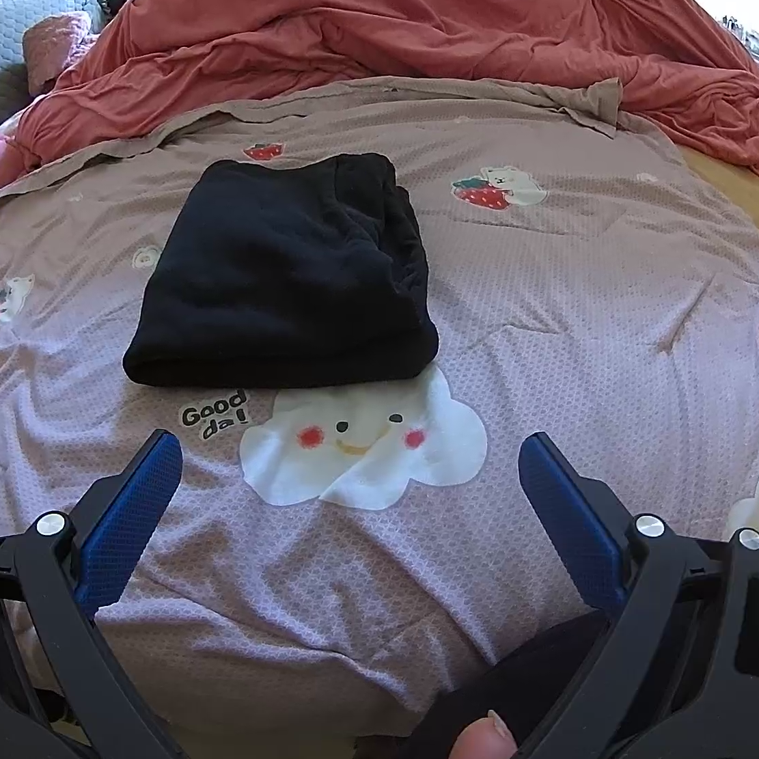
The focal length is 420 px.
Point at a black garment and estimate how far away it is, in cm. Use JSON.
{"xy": [287, 279], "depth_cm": 25.9}
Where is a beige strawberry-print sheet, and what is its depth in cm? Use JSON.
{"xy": [348, 550], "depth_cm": 18.4}
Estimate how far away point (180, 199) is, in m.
0.453
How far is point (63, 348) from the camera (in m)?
0.301
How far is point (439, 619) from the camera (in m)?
0.158
